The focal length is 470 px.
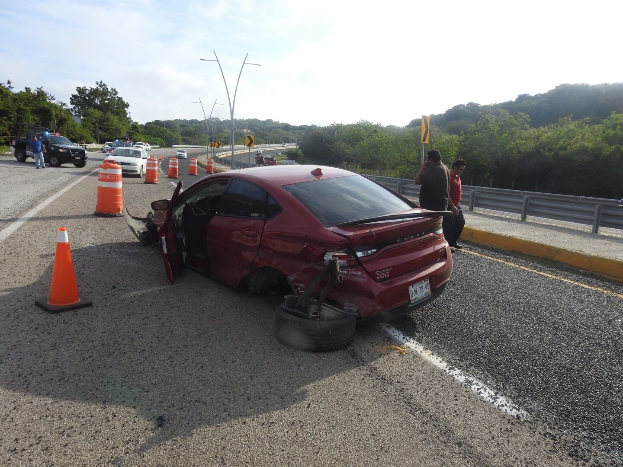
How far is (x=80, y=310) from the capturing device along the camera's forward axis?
4.60 meters

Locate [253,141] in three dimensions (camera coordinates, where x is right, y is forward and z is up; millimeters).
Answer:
(-4517, 36438, 7136)

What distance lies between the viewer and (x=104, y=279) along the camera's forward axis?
18.4 feet

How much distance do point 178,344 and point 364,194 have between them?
2238mm

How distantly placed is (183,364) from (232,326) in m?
0.82

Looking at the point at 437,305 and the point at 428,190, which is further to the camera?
the point at 428,190

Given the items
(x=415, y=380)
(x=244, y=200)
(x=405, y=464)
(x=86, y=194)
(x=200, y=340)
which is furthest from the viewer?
(x=86, y=194)

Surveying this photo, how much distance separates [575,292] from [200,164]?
43031 millimetres

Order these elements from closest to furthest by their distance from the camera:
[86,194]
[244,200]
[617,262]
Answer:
[244,200]
[617,262]
[86,194]

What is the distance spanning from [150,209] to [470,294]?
9.14m

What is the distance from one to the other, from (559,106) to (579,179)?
41762 mm

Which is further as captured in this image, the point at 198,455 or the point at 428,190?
the point at 428,190

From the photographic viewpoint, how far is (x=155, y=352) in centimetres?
376

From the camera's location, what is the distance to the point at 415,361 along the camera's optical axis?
12.1 ft

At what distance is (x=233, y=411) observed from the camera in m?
2.97

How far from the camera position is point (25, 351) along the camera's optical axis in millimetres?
3684

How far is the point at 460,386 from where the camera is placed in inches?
131

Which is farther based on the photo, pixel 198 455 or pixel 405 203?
pixel 405 203

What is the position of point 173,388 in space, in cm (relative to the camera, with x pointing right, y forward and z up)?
(-95, 322, -107)

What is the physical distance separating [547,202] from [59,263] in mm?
11558

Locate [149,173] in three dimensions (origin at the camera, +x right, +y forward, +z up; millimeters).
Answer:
(-6954, 20203, 2579)

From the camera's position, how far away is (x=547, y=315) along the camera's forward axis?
4.75m

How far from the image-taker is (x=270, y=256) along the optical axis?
424cm
